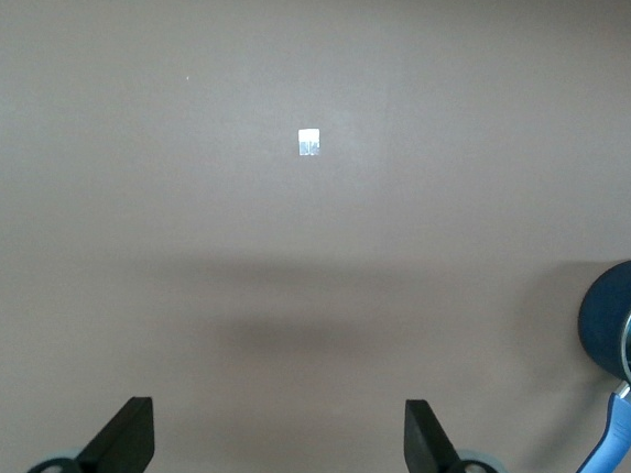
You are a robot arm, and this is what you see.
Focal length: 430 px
i need the depth for point (136, 416) 0.133 metres
Estimate the distance from the camera to the small white tag @ (308, 143). 0.516 metres
Depth reading at point (234, 189)? 0.521 metres
I'd like the distance from the camera to point (251, 21). 0.496 metres
So how far away from us is point (558, 133) in this picture? 0.520 metres
Say the depth of point (173, 305). 0.538 metres
